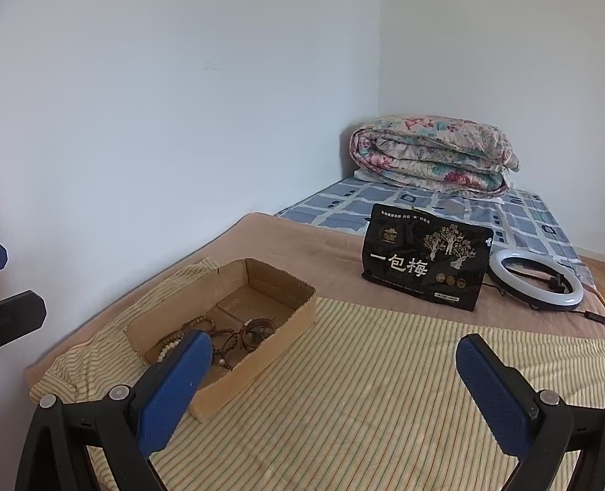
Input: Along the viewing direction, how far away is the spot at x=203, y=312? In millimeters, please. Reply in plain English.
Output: Looking through the camera, the spot at x=203, y=312 is about 474 millimeters away.
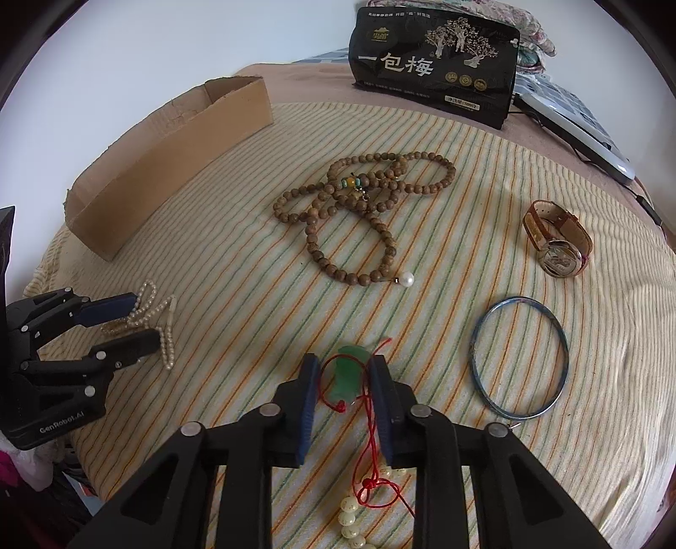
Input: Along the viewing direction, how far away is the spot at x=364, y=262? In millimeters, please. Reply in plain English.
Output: Looking through the camera, the spot at x=364, y=262 is about 149 millimeters away.
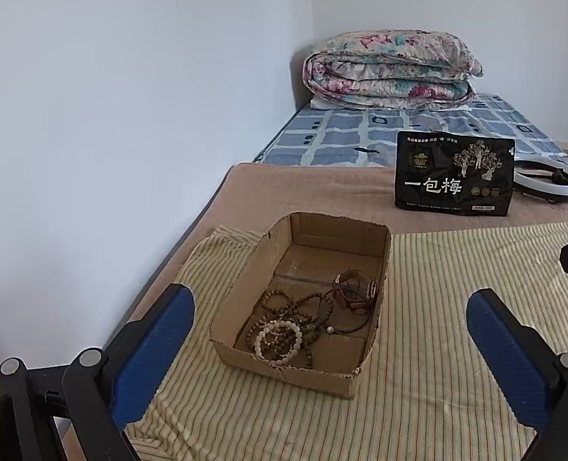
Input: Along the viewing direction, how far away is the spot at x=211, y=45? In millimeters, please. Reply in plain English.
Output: Looking through the camera, the spot at x=211, y=45 is about 642 millimeters away.
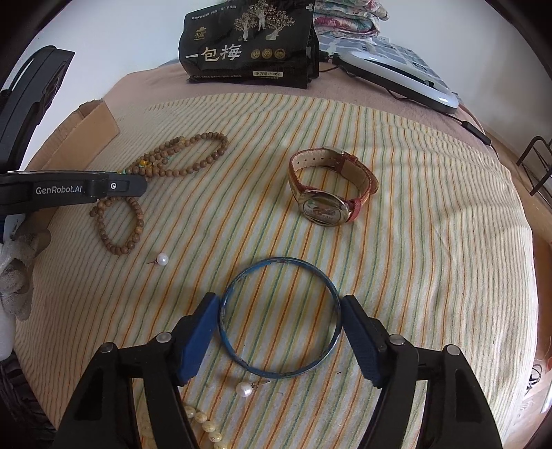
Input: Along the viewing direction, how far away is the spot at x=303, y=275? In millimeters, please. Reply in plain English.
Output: Looking through the camera, the spot at x=303, y=275 is about 124 millimeters away.
